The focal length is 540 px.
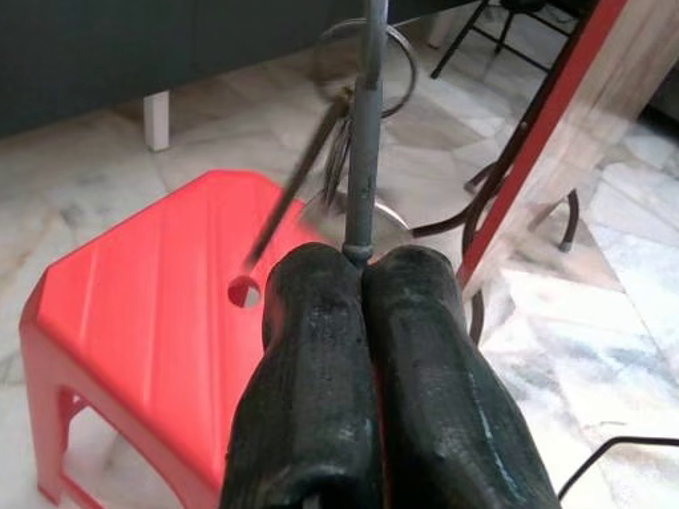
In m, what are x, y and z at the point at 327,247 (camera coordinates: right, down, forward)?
(-0.002, -0.001, 0.096)

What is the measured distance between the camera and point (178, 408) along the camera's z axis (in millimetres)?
383

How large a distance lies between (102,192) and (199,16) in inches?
16.51

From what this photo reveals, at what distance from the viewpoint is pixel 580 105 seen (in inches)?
22.00

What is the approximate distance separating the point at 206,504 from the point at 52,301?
0.202 meters

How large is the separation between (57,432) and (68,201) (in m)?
0.671

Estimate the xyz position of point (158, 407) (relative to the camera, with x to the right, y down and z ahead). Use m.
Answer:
(-0.131, 0.111, 0.381)

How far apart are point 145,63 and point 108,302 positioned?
615 mm

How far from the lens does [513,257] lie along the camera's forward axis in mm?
1239

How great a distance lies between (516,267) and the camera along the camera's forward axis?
121.9cm

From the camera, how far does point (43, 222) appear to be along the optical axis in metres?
1.006

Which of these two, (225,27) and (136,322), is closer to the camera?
(136,322)

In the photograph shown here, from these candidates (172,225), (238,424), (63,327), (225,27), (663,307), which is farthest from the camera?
(663,307)

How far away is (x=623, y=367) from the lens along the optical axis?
3.634 ft

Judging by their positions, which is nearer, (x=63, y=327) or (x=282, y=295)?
(x=282, y=295)

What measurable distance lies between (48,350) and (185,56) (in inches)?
27.29

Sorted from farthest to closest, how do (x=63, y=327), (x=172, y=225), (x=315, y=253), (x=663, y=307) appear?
(x=663, y=307), (x=172, y=225), (x=63, y=327), (x=315, y=253)

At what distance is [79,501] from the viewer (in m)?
0.623

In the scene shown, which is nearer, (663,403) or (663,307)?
(663,403)

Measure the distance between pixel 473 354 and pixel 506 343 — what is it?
1.054 m

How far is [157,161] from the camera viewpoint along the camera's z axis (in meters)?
1.193

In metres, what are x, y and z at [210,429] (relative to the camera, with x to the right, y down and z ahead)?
(-0.093, 0.126, 0.379)

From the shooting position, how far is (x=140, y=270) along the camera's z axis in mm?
455
